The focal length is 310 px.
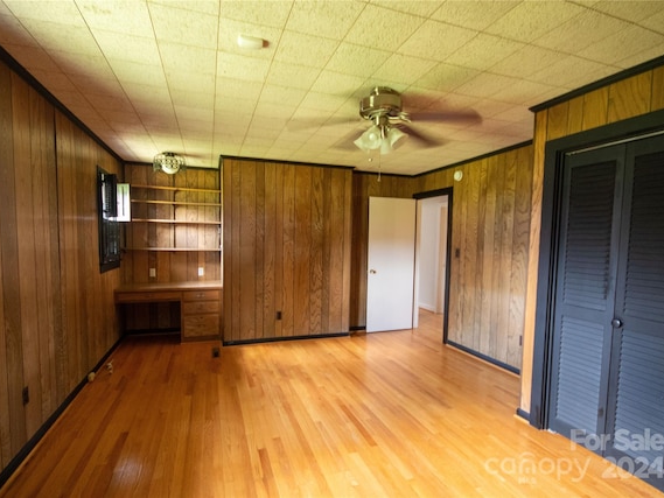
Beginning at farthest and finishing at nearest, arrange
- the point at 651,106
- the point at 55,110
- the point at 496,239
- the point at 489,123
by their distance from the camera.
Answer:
the point at 496,239 → the point at 489,123 → the point at 55,110 → the point at 651,106

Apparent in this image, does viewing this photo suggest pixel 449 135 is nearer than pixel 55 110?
No

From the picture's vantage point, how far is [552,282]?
232cm

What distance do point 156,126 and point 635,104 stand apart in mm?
3483

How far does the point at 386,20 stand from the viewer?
1.42 m

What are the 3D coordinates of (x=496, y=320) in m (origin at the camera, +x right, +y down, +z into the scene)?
(1.87, 0.81, 3.63)

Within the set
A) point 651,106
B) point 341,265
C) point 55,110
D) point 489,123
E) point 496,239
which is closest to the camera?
point 651,106

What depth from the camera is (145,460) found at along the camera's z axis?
1.86 meters

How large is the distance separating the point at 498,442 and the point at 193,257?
13.5ft

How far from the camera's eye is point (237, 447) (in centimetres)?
202

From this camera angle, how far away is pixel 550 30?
1.51 m

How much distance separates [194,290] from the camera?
3923mm

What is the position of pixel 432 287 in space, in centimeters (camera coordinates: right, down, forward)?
(205, 79, 647)

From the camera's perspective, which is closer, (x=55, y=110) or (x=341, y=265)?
(x=55, y=110)

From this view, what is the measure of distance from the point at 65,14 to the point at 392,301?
446 cm

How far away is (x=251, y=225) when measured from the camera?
3.96 m

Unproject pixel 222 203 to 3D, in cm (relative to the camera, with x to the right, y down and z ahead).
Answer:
(-140, -58, 384)

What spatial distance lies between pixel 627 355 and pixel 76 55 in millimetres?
3631

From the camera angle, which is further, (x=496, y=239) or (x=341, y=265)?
(x=341, y=265)

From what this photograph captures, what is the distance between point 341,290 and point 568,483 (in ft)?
9.59

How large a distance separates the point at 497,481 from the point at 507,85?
243 centimetres

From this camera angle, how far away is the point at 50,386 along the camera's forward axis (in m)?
2.12

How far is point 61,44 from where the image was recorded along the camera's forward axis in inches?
60.3
